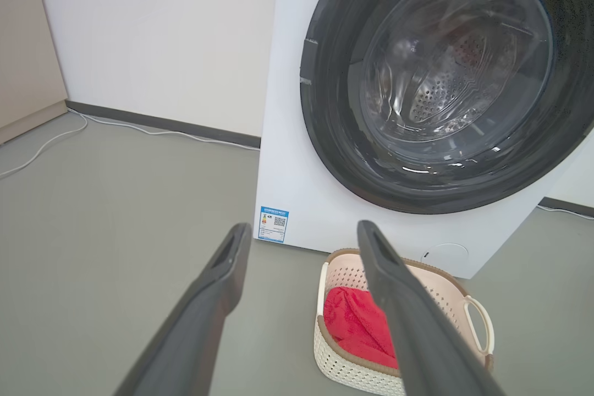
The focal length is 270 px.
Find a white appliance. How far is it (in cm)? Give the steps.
Position in the image: (439, 98)
Opposite edges: (265, 113), (580, 142)
Span in pixels = √((580 - 265)² + (142 - 113)²) = 316 px
Physical span ≈ 55.8 cm
Distance = focal length × physical span / span in pixels = 270 × 55.8 / 316 = 47.7 cm
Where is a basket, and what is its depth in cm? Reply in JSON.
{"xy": [358, 373], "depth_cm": 42.2}
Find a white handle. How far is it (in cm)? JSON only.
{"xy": [324, 268], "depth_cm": 51.4}
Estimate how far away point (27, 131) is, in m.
1.02
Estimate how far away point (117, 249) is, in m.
0.67
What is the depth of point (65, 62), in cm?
107.6
